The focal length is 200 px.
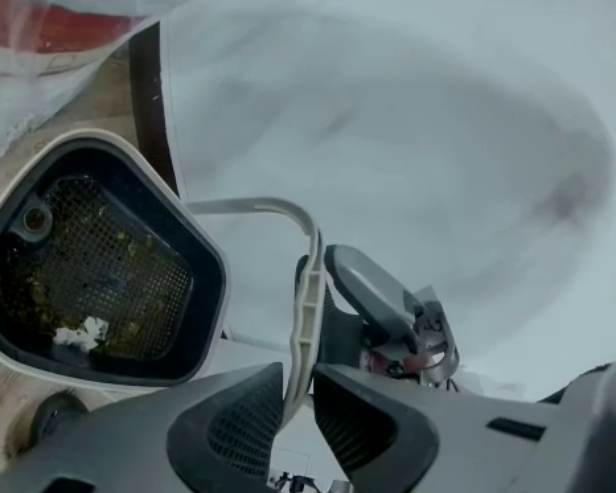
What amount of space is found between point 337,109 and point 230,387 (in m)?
0.318

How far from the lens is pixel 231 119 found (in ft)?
0.904

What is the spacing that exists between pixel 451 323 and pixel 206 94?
63.0 centimetres

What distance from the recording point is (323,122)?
0.862ft

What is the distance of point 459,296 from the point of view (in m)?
0.339

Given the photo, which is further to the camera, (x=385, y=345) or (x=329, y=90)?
(x=329, y=90)

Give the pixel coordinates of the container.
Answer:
(89,271)

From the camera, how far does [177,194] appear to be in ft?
1.101

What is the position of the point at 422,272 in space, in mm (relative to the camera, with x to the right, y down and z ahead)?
(206, 44, 334)

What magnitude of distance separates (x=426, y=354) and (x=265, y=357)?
1.621ft

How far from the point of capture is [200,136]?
0.292 metres

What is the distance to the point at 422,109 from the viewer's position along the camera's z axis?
0.230 metres

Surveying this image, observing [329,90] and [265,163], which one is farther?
[265,163]

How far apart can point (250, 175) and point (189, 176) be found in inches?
4.86

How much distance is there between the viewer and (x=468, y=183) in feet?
0.842

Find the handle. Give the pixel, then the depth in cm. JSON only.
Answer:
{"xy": [302, 319], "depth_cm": 11.3}

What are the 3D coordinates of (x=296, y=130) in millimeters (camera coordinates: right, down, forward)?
(-15, -169, 273)

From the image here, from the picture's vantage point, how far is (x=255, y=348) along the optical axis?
54.7 cm

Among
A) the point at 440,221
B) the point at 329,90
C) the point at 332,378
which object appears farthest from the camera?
the point at 440,221
